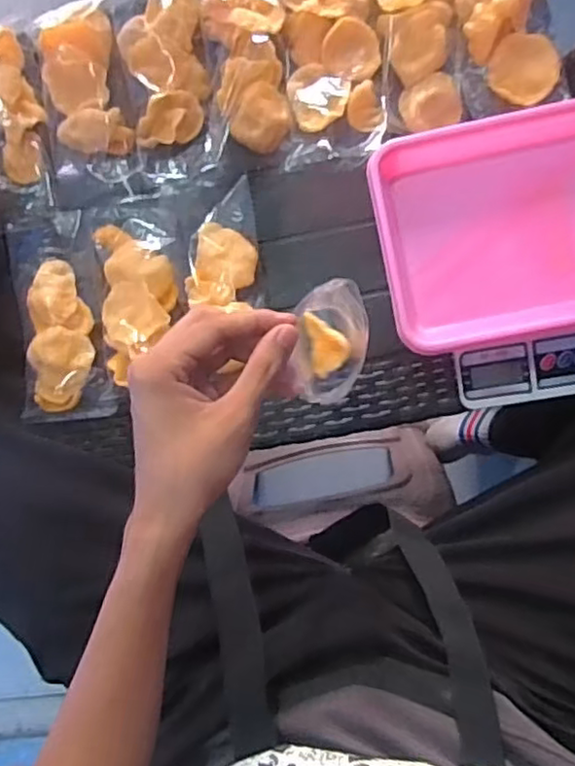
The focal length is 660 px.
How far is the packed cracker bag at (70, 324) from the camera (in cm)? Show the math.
Opposite edges: (52, 229), (70, 421)
True size ≈ 18.4 cm
Apparent size = √((70 - 52)² + (421 - 229)²) = 193 px
Depth = focal length × true size / apparent size = 660 × 18.4 / 193 = 62.9 cm
